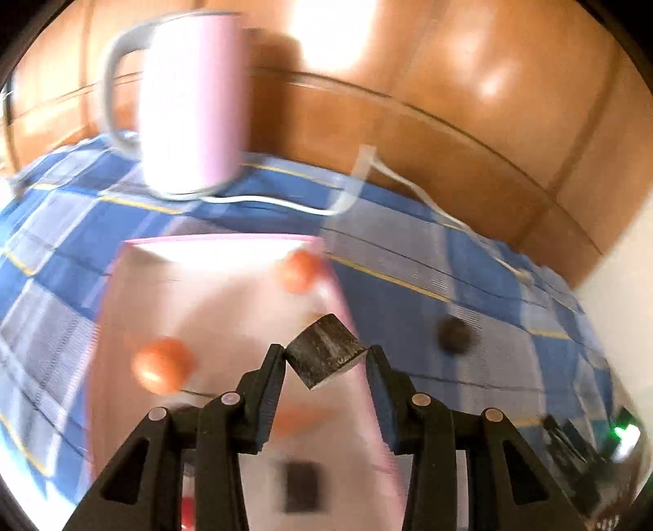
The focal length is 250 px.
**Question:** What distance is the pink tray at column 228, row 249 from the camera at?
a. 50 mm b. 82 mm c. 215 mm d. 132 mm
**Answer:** c. 215 mm

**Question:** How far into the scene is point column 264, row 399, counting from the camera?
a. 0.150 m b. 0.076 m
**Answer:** b. 0.076 m

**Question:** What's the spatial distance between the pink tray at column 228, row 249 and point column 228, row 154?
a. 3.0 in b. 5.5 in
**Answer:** b. 5.5 in

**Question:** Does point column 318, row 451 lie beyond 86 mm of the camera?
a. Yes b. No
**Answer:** a. Yes

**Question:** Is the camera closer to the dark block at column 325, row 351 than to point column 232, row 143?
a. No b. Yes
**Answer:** b. Yes

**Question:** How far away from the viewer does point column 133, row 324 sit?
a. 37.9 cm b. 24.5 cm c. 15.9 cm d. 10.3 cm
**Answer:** c. 15.9 cm

